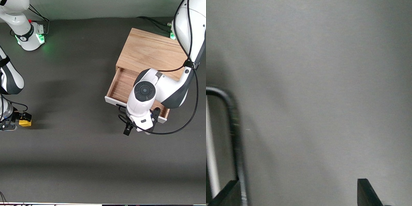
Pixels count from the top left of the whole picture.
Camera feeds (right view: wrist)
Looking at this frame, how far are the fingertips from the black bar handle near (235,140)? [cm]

6.7 centimeters

